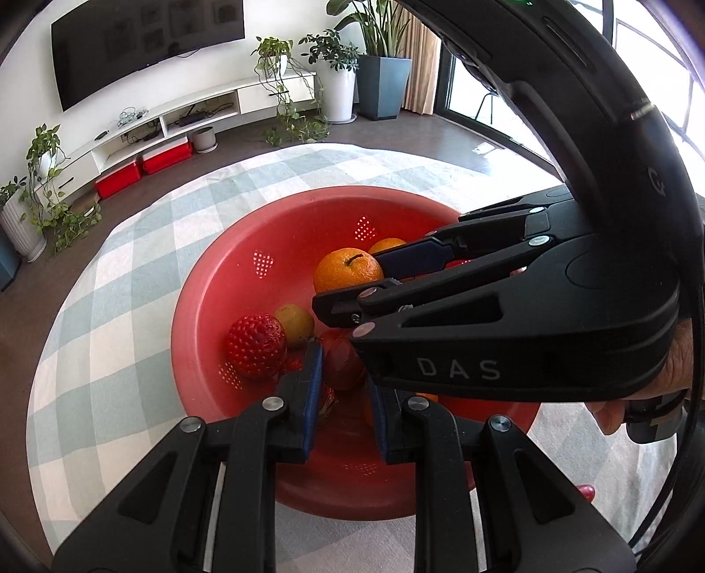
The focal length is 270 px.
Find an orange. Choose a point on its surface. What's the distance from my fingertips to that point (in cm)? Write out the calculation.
Where the fingertips would meet: pixel (343, 353), depth: about 13.1 cm
Orange: pixel (346, 269), depth: about 14.1 cm
Ahead = object depth - fingertip depth = 14.1 - 13.1 = 1.0 cm
Right of the fingertips: about 0.2 cm
Down from the fingertips: about -4.2 cm
Straight-line distance = sqrt(ahead^2 + right^2 + down^2) = sqrt(1.0^2 + 0.2^2 + (-4.2)^2) = 4.3 cm
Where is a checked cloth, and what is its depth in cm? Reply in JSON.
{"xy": [132, 247], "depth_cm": 23.4}
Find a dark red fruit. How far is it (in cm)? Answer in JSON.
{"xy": [342, 364], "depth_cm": 11.4}
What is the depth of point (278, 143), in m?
1.52
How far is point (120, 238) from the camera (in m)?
0.24
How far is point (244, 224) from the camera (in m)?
0.16
